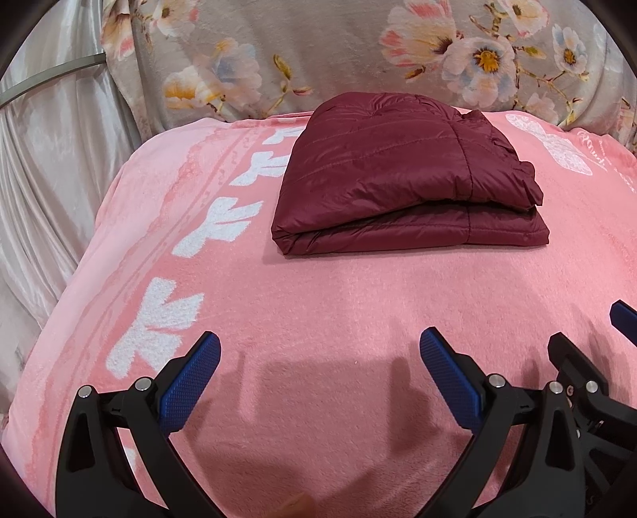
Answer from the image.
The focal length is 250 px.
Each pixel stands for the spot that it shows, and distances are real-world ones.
Q1. How far does the spot at pixel (412, 248) sit from the spot at pixel (240, 461)?
A1. Close to 18.5 cm.

Q2. What is the distance between the spot at pixel (495, 217) and the spot at pixel (414, 89), measured point to point?
A2. Close to 44.7 cm.

Q3. From the camera's point of view, how much farther is the spot at pixel (495, 217) than the spot at pixel (240, 461)?
A3. Estimated 6.0 cm.

Q4. how far away is the spot at pixel (437, 286) from the camera in this shot
A4. Looks like 15.1 cm.

Q5. i need the depth for the spot at pixel (414, 89)
A5. The spot at pixel (414, 89) sits about 42.2 cm away.

Q6. Compute the depth of the spot at pixel (183, 416) in camera coordinates.
A6. Approximately 6.4 cm.

Q7. Where along the depth axis is the spot at pixel (412, 248), counting from the camera?
A7. It's 18.0 cm away.

Q8. The spot at pixel (435, 407) and the spot at pixel (437, 286): distance?
A8. Somewhere around 8.1 cm.

